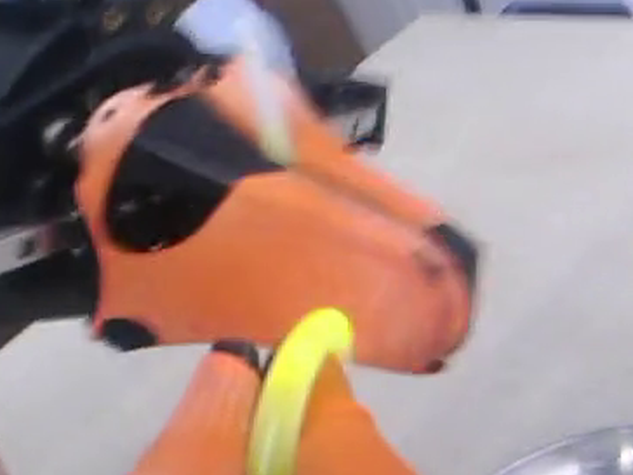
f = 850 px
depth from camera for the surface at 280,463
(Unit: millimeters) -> About 91 mm.
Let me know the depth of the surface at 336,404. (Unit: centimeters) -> About 9.7 cm.
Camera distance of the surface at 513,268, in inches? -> About 25.7 in.
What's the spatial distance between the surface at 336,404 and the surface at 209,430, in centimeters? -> About 1.5 cm.
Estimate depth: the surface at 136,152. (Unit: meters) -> About 0.178 m.
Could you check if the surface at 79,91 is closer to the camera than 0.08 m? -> No.
